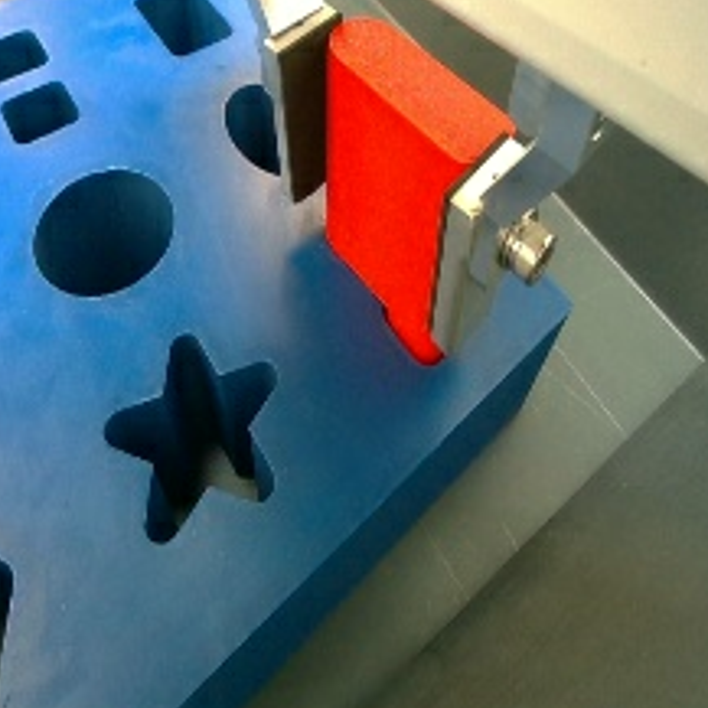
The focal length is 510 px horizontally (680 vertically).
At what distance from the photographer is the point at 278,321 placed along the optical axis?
0.496ft

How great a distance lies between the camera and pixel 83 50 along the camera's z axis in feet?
0.663

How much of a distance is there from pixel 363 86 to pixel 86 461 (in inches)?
3.89

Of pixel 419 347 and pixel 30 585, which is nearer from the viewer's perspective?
pixel 30 585

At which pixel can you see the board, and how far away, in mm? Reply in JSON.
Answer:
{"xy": [145, 624], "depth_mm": 112}

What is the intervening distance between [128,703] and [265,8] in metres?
0.122

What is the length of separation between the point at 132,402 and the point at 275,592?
0.184ft

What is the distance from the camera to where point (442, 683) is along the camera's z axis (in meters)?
0.146

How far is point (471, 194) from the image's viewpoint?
0.336ft

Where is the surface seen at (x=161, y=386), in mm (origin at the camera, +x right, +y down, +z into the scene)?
(-53, 7, 141)

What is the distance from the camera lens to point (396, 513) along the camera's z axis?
0.149 m

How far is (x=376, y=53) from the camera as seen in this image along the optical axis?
12.7cm

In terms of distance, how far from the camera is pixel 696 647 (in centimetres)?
12.0

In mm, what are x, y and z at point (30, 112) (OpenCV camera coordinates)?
(-124, -70, 193)

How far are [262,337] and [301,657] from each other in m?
0.076

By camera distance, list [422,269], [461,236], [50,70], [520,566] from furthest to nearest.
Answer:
[50,70] → [520,566] → [422,269] → [461,236]

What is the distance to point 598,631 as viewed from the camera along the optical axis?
0.135 metres

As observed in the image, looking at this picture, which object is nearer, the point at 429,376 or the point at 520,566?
the point at 429,376
